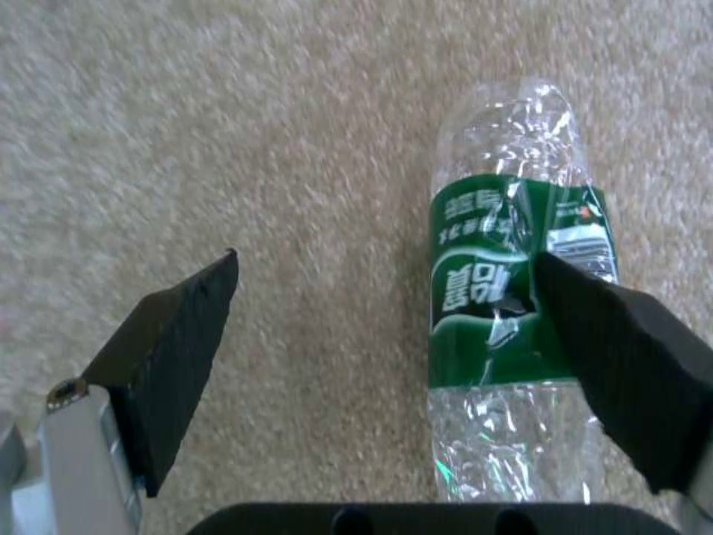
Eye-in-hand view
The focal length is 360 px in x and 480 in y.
Query: Report the depth value at pixel (x=356, y=336).
Options: 274 mm | 94 mm | 55 mm | 160 mm
Result: 160 mm
Query: I'm checking: pixel (x=670, y=388) further than 30 mm from the camera?
Options: No | Yes
Result: Yes
Query: Pixel (x=137, y=255) or pixel (x=456, y=55): which one is nearer the camera?
Options: pixel (x=456, y=55) | pixel (x=137, y=255)
Result: pixel (x=137, y=255)
Query: How far does pixel (x=670, y=388) sit from pixel (x=312, y=234)?
Options: 237 mm | 74 mm | 424 mm | 132 mm
Result: 132 mm
